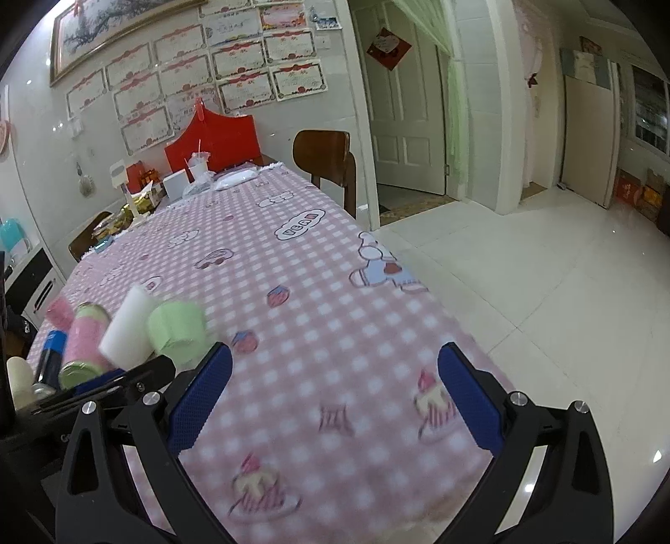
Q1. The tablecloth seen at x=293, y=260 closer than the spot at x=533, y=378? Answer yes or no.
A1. Yes

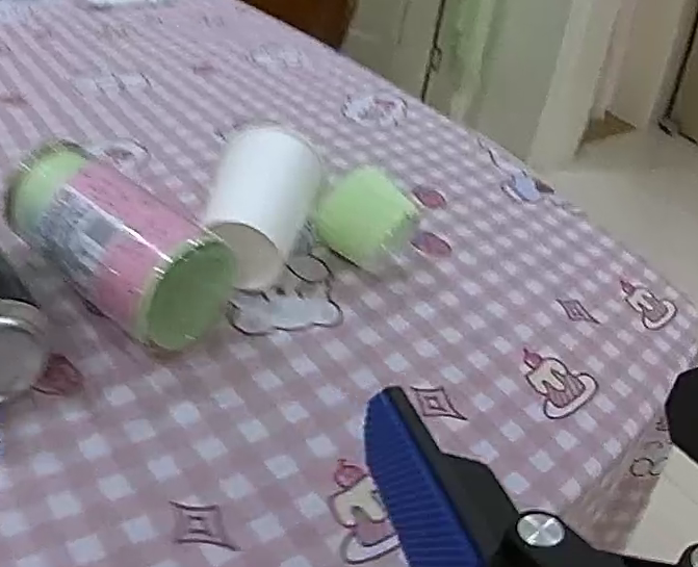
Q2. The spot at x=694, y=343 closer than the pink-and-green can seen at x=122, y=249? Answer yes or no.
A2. No

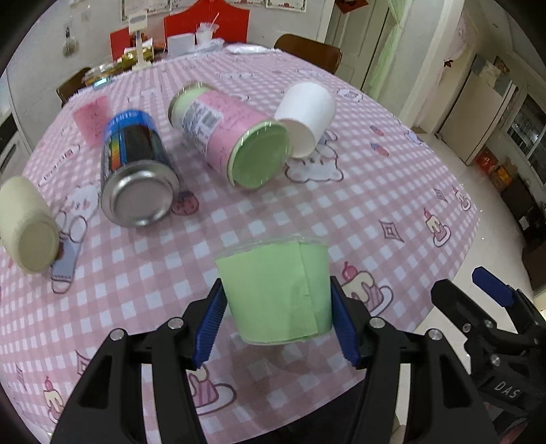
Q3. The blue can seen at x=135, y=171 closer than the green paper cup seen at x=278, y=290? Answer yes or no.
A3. No

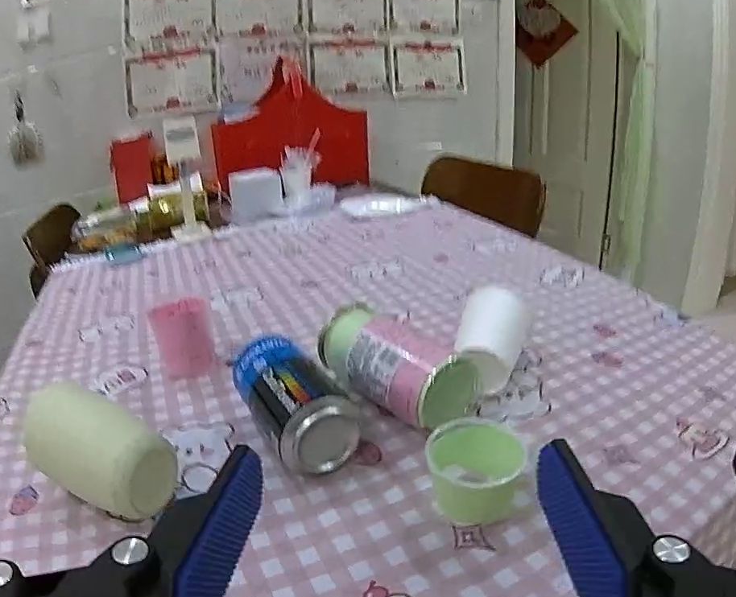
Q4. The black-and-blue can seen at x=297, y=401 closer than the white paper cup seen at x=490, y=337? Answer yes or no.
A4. Yes

